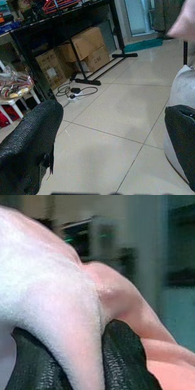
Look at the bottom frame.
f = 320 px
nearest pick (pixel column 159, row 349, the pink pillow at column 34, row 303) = The pink pillow at column 34, row 303.
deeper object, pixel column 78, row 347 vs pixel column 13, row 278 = Pixel column 13, row 278.
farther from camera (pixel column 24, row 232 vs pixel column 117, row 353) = Pixel column 24, row 232.
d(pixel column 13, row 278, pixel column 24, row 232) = 4.2 cm.
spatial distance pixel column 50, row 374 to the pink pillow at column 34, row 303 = 2.0 cm.
